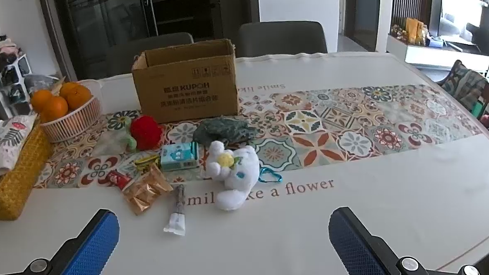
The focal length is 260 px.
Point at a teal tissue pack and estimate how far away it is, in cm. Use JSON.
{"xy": [180, 157], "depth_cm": 48.0}
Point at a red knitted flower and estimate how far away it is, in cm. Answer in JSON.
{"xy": [146, 131], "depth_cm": 52.3}
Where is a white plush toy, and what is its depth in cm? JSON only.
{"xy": [236, 173], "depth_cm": 40.6}
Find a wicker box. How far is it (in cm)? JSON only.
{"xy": [13, 179], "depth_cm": 41.1}
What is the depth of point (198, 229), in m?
0.381
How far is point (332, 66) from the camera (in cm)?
81.8
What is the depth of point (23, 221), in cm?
39.9
